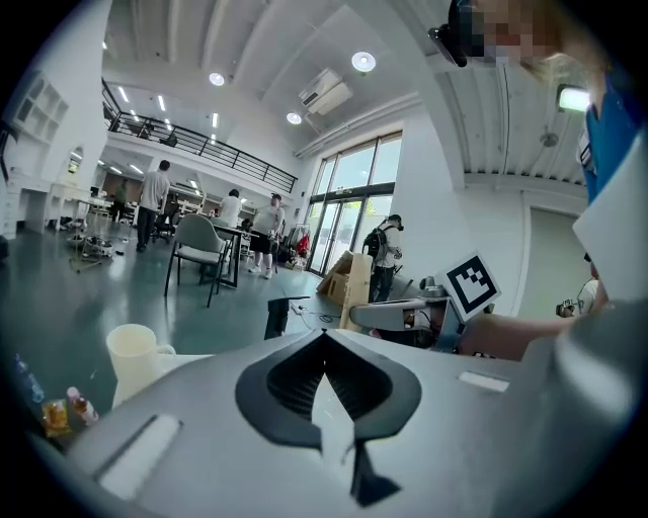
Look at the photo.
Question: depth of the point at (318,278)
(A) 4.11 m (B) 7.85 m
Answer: (A)

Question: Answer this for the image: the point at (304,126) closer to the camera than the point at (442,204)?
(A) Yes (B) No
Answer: (B)

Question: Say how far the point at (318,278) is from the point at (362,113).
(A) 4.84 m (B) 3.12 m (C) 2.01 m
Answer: (A)

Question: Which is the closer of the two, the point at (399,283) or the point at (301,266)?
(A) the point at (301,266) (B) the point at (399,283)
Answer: (B)

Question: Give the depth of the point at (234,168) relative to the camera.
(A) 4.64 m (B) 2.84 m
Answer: (A)

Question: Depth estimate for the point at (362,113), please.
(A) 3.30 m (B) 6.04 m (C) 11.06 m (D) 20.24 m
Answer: (A)

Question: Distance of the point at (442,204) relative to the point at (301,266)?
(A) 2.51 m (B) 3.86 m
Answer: (B)

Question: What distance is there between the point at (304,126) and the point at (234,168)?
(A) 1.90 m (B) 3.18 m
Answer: (B)

